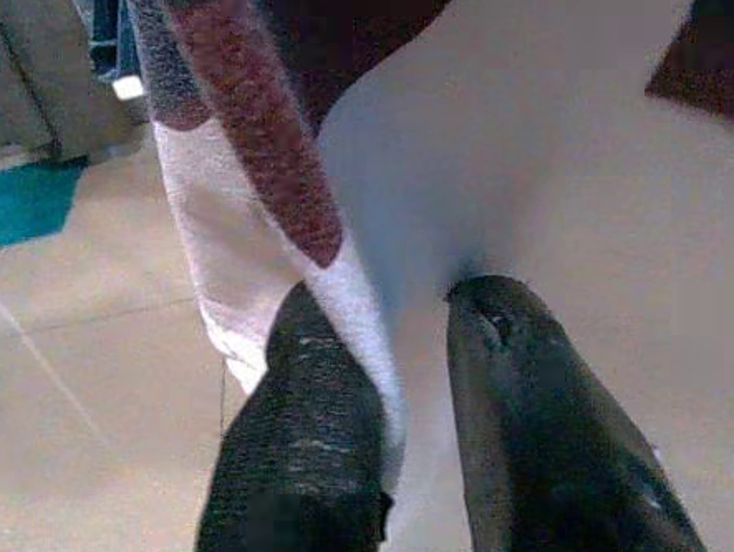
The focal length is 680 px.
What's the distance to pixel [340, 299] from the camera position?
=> about 6.9 cm
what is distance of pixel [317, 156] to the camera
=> about 6.6 cm
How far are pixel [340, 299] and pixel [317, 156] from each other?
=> about 1.5 cm
